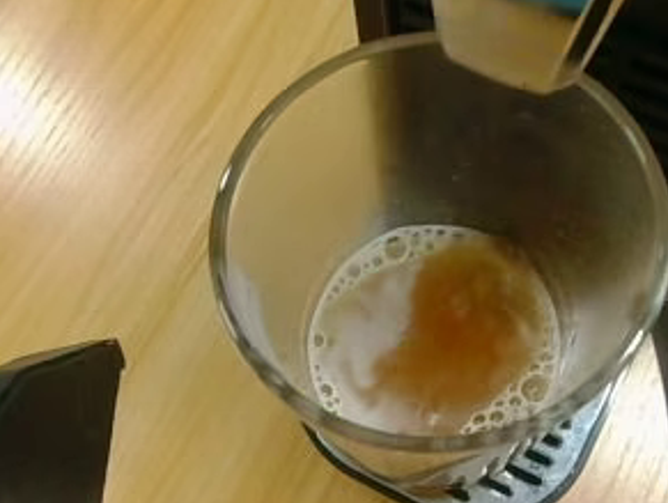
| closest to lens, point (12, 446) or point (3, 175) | point (12, 446) |
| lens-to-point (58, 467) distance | 3.7 in |
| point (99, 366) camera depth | 4.4 in |
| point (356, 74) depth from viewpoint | 4.7 in |
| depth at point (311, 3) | 10.9 in |
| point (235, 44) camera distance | 10.8 in |
